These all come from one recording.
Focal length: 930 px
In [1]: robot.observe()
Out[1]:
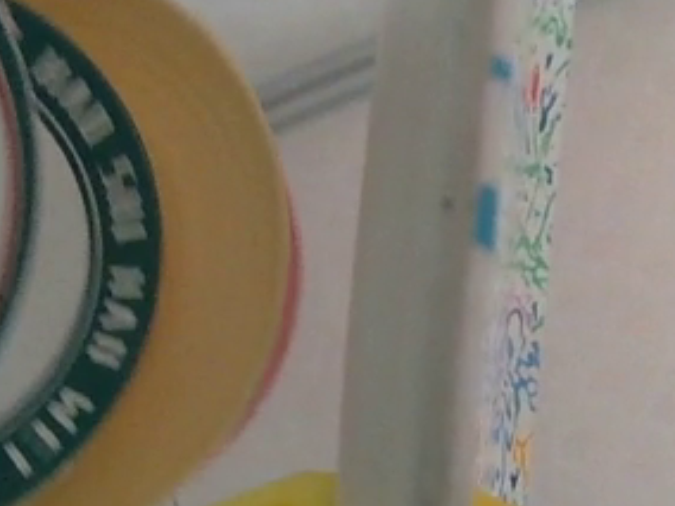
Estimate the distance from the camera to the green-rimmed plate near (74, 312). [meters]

0.287 m.

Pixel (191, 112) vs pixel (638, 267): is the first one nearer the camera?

Yep.

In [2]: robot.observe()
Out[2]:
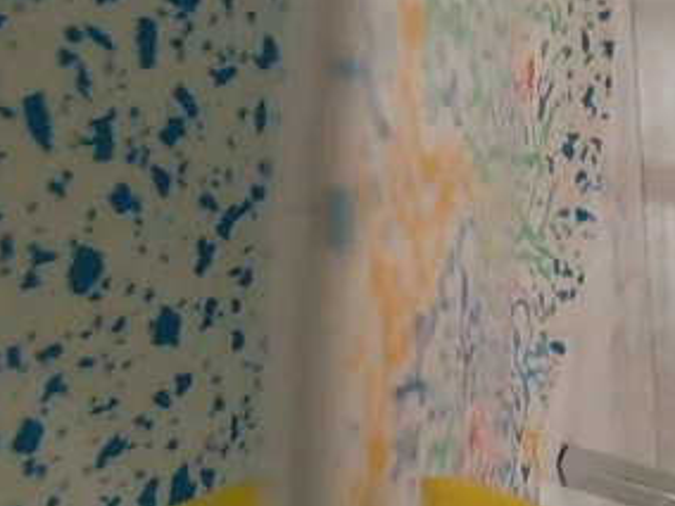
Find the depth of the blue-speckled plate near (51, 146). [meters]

0.115 m.

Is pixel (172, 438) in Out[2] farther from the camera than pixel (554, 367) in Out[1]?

Nope.

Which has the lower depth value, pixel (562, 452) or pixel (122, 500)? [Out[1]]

Pixel (122, 500).

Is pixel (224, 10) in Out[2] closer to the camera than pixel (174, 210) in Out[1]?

Yep.

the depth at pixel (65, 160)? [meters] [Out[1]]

0.294 m.

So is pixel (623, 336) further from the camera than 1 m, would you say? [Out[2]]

Nope.

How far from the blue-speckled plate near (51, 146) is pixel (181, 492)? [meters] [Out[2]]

0.062 m.

